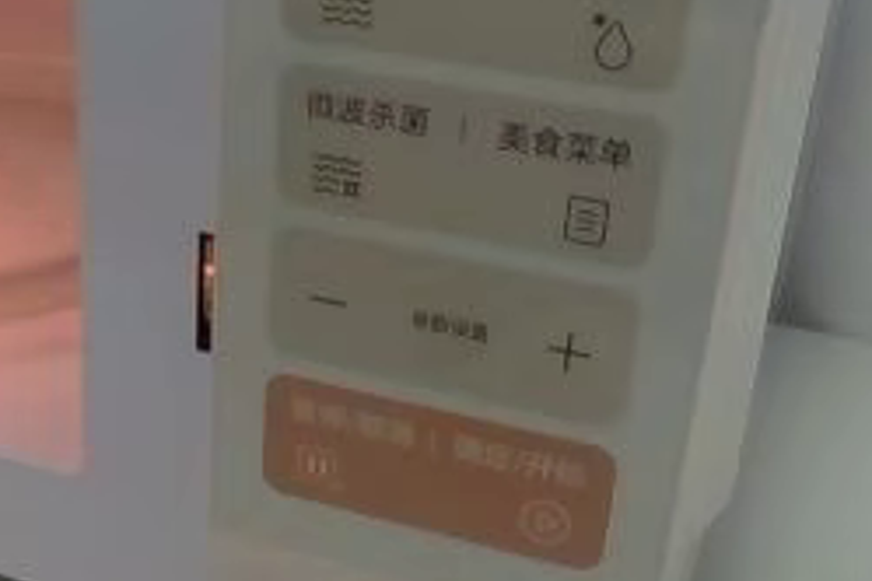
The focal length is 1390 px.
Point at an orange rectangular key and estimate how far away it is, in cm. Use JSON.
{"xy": [432, 481], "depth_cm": 22.6}
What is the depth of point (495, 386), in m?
0.215
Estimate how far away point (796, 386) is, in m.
0.450
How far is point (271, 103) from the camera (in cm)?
21.2
